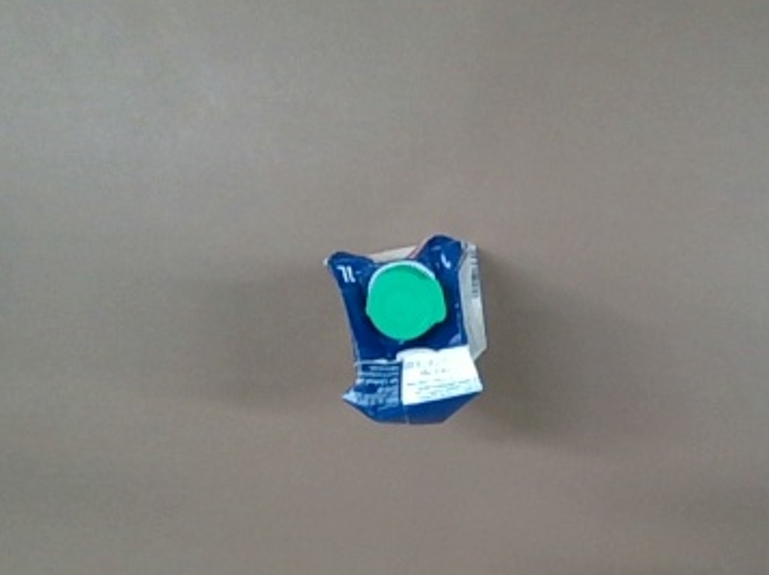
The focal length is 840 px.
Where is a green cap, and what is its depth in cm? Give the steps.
Position in the image: (406, 302)
Endpoints: (406, 261), (406, 341)
Size in the image = 341 − 261 = 80 px
Actual size ≈ 3.4 cm
Depth = focal length × actual size / size in the image = 840 × 3.4 / 80 = 35.7 cm
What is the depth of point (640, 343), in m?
0.552
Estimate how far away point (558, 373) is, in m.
0.557
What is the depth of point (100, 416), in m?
0.570
